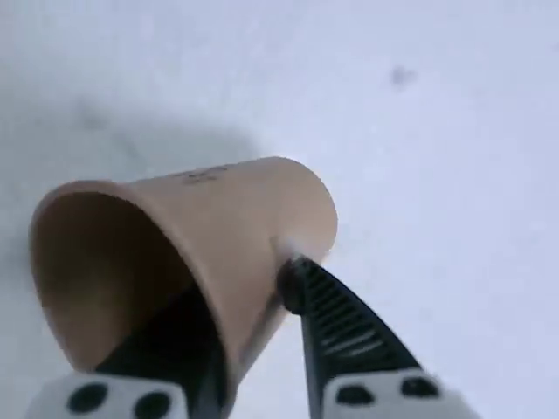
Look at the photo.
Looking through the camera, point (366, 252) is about 0.197 meters away.
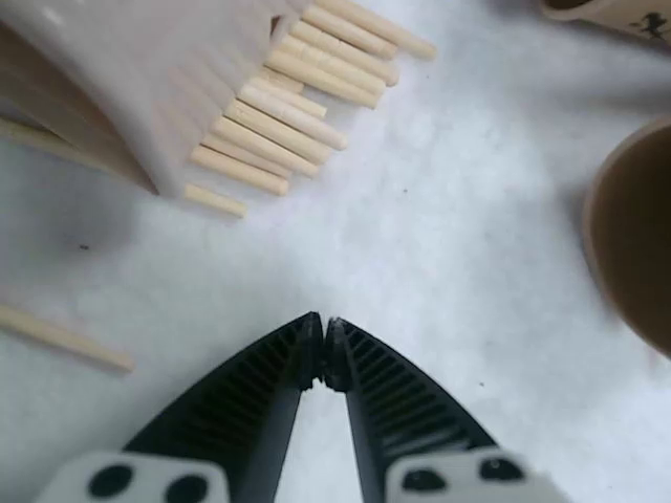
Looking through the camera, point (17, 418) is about 0.135 meters away.
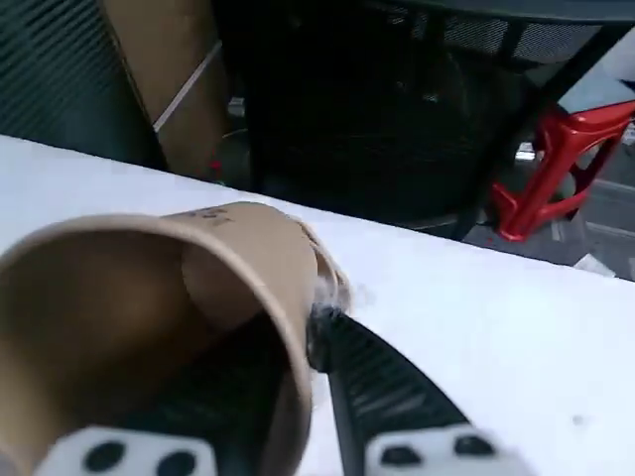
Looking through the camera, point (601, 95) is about 1.153 meters away.
